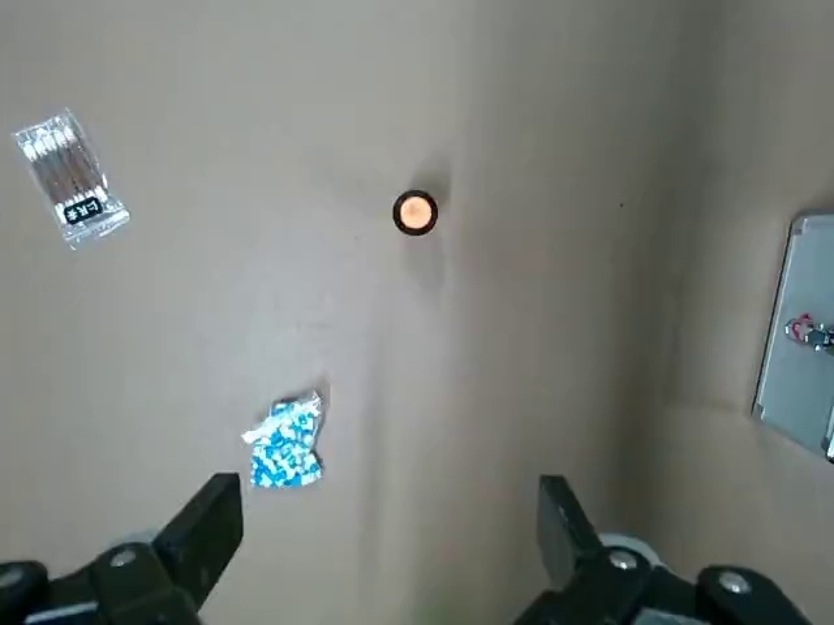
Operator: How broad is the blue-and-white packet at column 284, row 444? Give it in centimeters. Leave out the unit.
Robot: 8.9
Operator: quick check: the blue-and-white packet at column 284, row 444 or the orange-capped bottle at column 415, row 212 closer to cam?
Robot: orange-capped bottle
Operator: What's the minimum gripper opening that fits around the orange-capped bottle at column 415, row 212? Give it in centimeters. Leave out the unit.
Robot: 4.4
